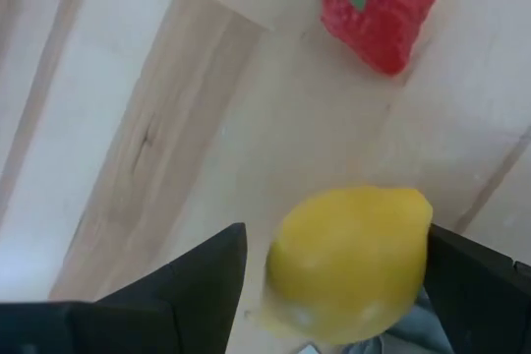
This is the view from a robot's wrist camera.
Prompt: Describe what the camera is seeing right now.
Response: A dark gripper is around a yellow lemon-like object over a light wood-grain surface, with part of a red object near the top edge.

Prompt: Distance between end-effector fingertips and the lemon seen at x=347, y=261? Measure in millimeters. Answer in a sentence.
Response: Distance from the claw tips to the lemon seen at x=347, y=261 is estimated at 25 mm.

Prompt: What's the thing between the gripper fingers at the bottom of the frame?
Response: It's a yellow lemon, possibly a toy one.

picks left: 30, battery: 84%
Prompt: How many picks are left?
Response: 30 picks left

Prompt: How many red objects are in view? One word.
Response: One

